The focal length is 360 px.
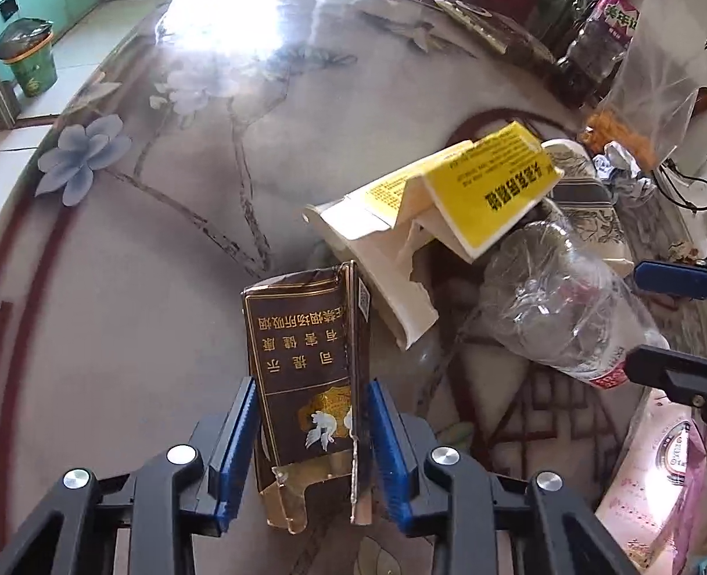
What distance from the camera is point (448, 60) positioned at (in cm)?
29.3

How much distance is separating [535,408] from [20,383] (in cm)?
24.7

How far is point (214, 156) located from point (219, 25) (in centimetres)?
16.4

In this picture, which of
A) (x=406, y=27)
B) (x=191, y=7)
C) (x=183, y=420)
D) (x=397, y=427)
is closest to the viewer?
(x=397, y=427)

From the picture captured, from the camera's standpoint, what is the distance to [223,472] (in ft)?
0.230

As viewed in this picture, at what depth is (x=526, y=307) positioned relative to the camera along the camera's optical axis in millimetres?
138

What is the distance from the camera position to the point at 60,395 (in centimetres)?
10.2

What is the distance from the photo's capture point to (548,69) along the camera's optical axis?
0.347 m

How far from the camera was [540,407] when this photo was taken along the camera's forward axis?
165mm

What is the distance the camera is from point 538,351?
13.9 centimetres

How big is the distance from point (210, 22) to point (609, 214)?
13.11 inches

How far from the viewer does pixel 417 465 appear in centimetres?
7.7

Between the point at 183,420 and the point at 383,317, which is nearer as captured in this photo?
the point at 183,420

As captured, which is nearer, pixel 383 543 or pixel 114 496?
pixel 114 496

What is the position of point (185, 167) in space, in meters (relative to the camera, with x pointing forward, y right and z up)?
(0.160, -0.084, 0.062)

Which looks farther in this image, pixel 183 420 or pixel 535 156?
pixel 535 156

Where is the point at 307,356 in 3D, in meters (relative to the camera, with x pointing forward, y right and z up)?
(0.116, -0.015, -0.023)

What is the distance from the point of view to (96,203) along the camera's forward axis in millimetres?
138

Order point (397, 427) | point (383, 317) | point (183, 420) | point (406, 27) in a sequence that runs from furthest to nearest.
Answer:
1. point (406, 27)
2. point (383, 317)
3. point (183, 420)
4. point (397, 427)

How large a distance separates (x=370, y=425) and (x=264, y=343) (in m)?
0.044

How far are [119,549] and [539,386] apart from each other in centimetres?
21.2

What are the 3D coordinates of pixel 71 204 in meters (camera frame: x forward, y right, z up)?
(0.134, -0.138, 0.044)

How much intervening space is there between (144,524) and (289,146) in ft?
0.599
